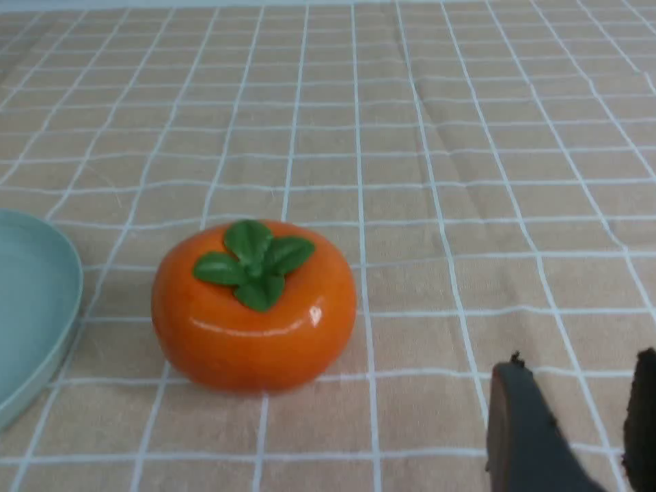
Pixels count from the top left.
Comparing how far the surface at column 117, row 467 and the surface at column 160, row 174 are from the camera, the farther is the surface at column 160, row 174.
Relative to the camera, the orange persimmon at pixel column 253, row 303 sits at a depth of 0.237 metres.
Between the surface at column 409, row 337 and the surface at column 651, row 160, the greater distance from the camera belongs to the surface at column 651, row 160.
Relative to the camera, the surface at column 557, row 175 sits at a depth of 0.401 metres.
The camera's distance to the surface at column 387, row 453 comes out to 0.241 metres.
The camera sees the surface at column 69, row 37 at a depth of 0.647 metres.
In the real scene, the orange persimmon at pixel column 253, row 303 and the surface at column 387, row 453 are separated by 0.078 metres, point to point.
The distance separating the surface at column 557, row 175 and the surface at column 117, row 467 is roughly 0.309 metres.
